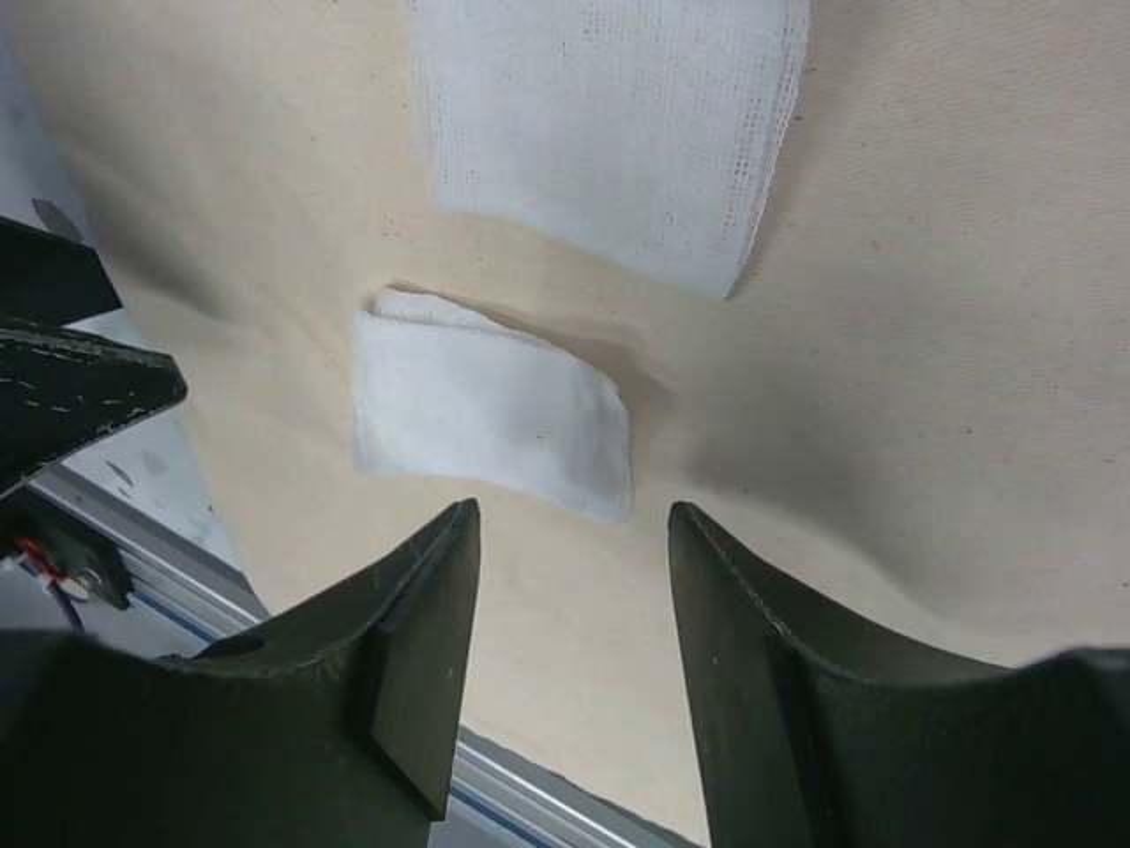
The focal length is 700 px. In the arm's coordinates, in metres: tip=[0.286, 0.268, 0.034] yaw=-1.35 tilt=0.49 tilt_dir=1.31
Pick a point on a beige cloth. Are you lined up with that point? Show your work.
Beige cloth: pixel (901, 414)
Spot straight below the gripper: (612, 459)
Gap right in the picture ≈ 0.056 m
Gap up in the picture ≈ 0.031 m
Picture right, in the arm's axes = (cos(yaw), sin(yaw)) = (cos(-1.35), sin(-1.35)) = (0.219, -0.976)
Picture up, in the arm's axes = (-sin(yaw), cos(yaw)) = (0.976, 0.219)
Move = gap right × picture right + gap up × picture up = 0.056 × (0.219, -0.976) + 0.031 × (0.976, 0.219) = (0.043, -0.048) m
New position = tip + move = (0.286, 0.268) + (0.043, -0.048) = (0.329, 0.220) m
Distance to move = √(0.043² + (-0.048)²) = 0.064 m
Lined up (within 0.02 m)? 0.064 ≥ 0.02, so no
